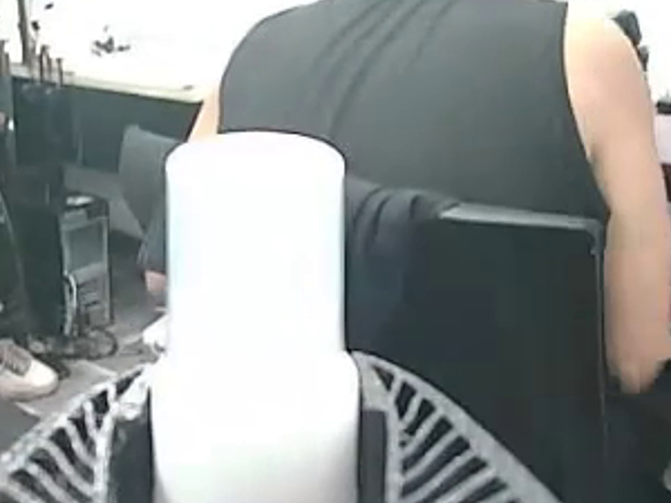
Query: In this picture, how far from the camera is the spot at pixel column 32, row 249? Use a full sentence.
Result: The camera's distance to the spot at pixel column 32, row 249 comes out to 2.40 metres.
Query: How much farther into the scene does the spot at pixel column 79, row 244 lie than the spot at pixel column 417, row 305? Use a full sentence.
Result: The spot at pixel column 79, row 244 is farther from the camera than the spot at pixel column 417, row 305 by 1.61 metres.
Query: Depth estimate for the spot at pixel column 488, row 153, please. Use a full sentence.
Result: Relative to the camera, the spot at pixel column 488, row 153 sits at a depth of 0.87 metres.
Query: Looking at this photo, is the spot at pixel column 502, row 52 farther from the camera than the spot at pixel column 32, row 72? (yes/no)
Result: no
